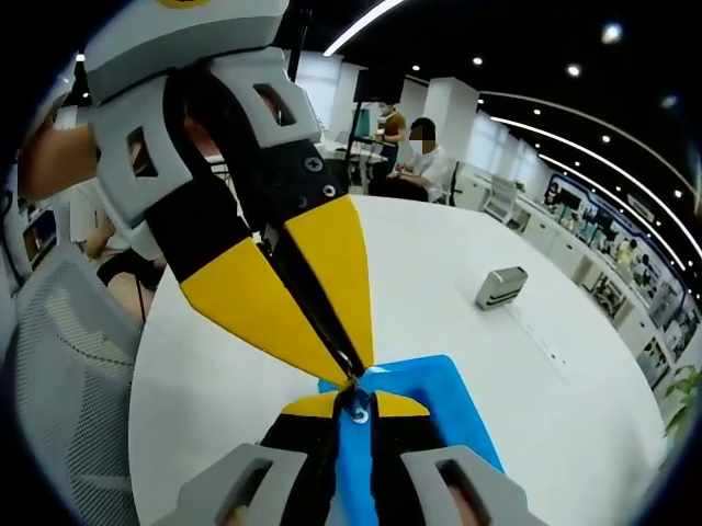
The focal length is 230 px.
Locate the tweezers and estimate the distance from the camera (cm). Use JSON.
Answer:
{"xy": [313, 301], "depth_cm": 6.3}

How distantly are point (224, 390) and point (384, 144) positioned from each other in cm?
217.7

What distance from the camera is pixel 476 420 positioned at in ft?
0.470

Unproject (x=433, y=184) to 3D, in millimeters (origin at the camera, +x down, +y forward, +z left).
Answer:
(-812, 1809, -688)

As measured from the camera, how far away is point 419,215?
2.233 ft

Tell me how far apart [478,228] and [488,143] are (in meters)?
4.746

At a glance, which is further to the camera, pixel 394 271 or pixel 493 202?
pixel 493 202

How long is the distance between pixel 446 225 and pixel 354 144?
5.413ft

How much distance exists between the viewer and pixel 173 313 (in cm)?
22.9

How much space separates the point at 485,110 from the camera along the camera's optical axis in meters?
3.420

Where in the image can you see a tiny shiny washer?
(359, 414)

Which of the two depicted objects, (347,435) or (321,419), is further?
(347,435)

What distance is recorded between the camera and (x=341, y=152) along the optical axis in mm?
1816

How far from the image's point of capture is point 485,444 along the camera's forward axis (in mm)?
125

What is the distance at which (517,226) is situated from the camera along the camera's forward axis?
216.5cm

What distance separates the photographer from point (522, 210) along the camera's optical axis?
2.058 m

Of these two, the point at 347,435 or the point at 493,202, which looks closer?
the point at 347,435

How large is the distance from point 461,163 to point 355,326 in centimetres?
241.1

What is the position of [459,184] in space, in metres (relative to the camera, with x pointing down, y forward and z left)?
(-1.321, 2.840, -1.476)
